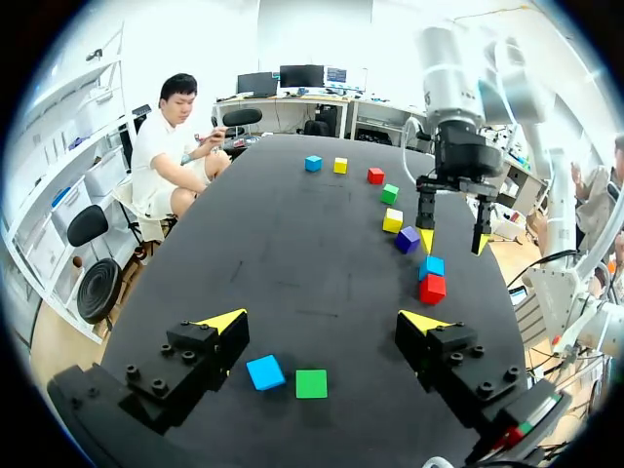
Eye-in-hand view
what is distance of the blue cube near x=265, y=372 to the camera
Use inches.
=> About 6.6 in
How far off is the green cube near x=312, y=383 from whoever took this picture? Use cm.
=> About 16.3 cm
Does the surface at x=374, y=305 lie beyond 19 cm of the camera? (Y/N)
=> Y
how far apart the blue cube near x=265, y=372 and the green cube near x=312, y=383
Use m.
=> About 0.047 m
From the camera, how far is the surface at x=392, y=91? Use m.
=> About 2.171 m
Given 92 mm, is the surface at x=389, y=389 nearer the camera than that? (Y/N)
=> N
